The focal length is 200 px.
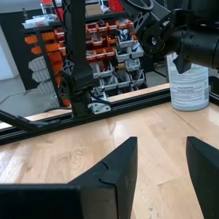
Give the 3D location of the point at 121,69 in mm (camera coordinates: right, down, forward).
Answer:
(140, -452, 2208)

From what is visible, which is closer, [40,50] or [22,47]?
[40,50]

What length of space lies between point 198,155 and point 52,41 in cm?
255.3

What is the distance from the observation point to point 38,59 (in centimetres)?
249.7

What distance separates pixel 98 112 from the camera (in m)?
0.590

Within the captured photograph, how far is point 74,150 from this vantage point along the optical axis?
46.7cm

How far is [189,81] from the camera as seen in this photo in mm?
476

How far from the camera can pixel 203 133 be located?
1.317ft

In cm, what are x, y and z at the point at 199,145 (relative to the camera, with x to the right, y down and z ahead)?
(4.2, 1.7, 8.5)

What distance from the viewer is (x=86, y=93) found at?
1.850ft

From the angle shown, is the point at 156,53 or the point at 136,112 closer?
the point at 156,53

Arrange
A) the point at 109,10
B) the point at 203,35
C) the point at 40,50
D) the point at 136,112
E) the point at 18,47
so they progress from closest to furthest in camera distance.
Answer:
1. the point at 203,35
2. the point at 136,112
3. the point at 109,10
4. the point at 40,50
5. the point at 18,47

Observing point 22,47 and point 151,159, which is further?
point 22,47

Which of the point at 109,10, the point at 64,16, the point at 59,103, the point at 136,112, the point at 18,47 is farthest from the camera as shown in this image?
the point at 18,47

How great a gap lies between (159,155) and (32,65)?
245.8 centimetres

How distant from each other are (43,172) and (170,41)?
345 millimetres

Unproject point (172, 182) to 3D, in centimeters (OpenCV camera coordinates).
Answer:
(10.1, 11.7, 30.3)

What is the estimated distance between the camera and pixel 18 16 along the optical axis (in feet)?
12.177

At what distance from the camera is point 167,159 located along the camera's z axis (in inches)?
14.02

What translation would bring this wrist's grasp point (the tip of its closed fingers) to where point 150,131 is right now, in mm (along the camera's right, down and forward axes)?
(69, 34, 357)

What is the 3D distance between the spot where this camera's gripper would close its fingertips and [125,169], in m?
0.044

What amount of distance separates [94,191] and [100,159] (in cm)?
38.1

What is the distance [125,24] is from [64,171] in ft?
6.140

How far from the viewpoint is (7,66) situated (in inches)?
198.01

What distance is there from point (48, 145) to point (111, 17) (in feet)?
5.904

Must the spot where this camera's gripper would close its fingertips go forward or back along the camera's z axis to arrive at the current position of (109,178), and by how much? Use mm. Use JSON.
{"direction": "back", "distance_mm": 44}

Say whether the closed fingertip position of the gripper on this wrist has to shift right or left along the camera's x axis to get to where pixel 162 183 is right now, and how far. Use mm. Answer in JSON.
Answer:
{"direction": "right", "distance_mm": 56}
